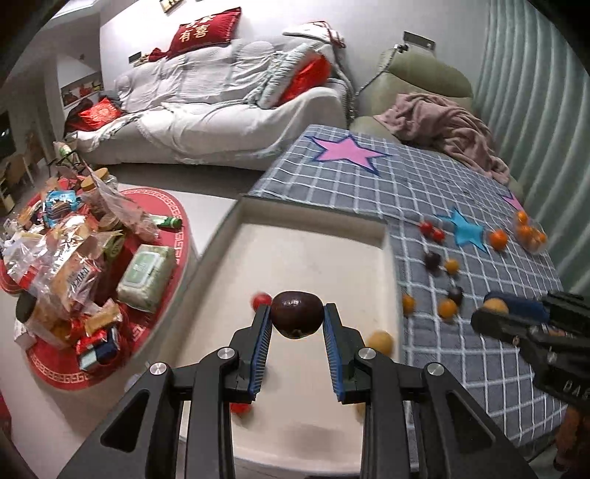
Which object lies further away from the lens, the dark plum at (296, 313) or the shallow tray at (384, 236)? shallow tray
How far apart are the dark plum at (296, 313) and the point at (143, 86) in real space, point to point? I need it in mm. 2521
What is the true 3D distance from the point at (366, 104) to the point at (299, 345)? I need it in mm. 1347
